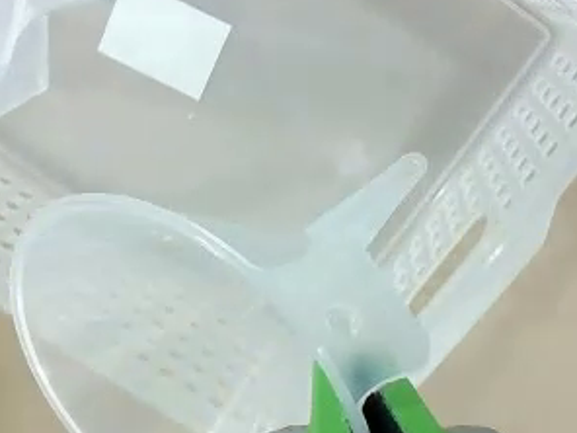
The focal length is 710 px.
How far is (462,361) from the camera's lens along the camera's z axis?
0.328 meters

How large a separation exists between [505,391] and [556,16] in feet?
0.594

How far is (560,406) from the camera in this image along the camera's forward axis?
329 mm

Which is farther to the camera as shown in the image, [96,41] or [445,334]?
[96,41]

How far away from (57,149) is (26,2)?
14.8cm

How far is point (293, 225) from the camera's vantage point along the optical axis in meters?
0.315

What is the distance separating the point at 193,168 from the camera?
0.312 metres

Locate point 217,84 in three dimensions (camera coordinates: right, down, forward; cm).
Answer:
(-3.1, -5.6, 29.6)

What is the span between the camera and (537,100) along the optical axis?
10.29 inches

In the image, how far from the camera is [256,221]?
0.317 meters

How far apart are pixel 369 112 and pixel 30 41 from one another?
15.6 centimetres

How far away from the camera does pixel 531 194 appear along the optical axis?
22.0 centimetres

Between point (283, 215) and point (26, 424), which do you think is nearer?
point (283, 215)

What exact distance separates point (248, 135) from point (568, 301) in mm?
164

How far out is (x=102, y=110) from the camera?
308 millimetres

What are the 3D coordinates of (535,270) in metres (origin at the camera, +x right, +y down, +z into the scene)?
(0.110, 0.024, 0.304)
